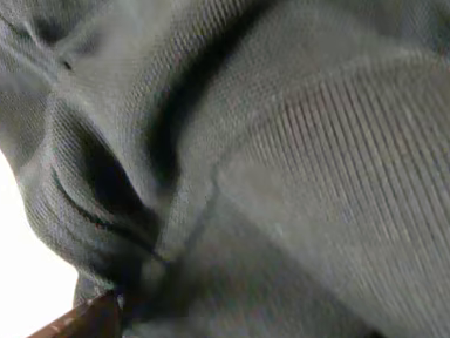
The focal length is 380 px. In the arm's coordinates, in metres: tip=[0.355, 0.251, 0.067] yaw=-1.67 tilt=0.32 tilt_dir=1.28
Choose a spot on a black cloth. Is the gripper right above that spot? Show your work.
Black cloth: at (309, 161)
Going straight down, the gripper lands at: (335, 190)
Error right in the image ≈ 0.010 m, ignoring height (the point only appears left of the landing spot because of the viewpoint)
Error up in the image ≈ 0.044 m
Image right, in the arm's axes = (cos(yaw), sin(yaw)) = (cos(-1.67), sin(-1.67)) = (-0.099, -0.995)
Image up, in the arm's axes = (-sin(yaw), cos(yaw)) = (0.995, -0.099)
Move = error right * image right + error up * image up = 0.010 * (-0.099, -0.995) + 0.044 * (0.995, -0.099) = (0.043, -0.014) m
New position = tip + move = (0.355, 0.251) + (0.043, -0.014) = (0.398, 0.237) m
Length of the move = sqrt(0.043^2 + (-0.014)^2) = 0.045 m
Lined up (within 0.02 m)? 0.045 >= 0.02, so no
